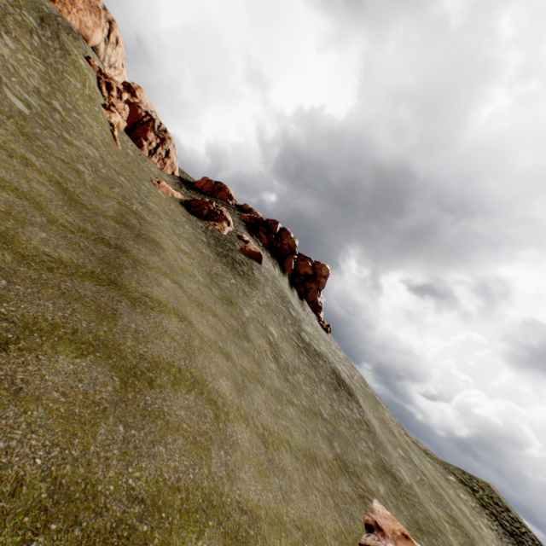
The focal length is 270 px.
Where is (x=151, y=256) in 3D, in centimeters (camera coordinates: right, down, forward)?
(-589, -81, 1323)

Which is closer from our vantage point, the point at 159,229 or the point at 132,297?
the point at 132,297

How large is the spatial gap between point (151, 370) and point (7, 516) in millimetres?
3729

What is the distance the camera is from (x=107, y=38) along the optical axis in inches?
2032

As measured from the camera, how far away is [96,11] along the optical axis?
3356 centimetres

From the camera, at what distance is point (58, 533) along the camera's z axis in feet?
12.5

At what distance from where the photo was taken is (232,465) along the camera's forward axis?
7387 mm

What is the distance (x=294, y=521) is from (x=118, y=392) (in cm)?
684

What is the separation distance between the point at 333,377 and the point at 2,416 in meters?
23.4

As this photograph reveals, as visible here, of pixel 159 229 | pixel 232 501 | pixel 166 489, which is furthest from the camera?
pixel 159 229

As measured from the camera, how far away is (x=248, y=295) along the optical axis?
75.8 feet

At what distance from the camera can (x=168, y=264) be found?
46.9 ft

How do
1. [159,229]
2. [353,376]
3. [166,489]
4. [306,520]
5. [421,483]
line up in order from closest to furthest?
[166,489] → [306,520] → [159,229] → [421,483] → [353,376]

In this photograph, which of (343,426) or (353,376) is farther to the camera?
(353,376)

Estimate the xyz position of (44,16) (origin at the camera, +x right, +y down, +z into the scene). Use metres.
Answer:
(-19.68, -22.11, 23.55)

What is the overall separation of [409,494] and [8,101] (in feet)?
110

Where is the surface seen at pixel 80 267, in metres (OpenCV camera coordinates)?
(-6.07, -0.18, 8.62)

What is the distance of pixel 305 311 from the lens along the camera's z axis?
141 ft

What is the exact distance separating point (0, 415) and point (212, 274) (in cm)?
1650

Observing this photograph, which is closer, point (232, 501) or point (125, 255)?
point (232, 501)

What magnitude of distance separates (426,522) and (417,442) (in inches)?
1358

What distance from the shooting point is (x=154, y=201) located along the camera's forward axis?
23.2 meters

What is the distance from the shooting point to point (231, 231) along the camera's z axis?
107 feet
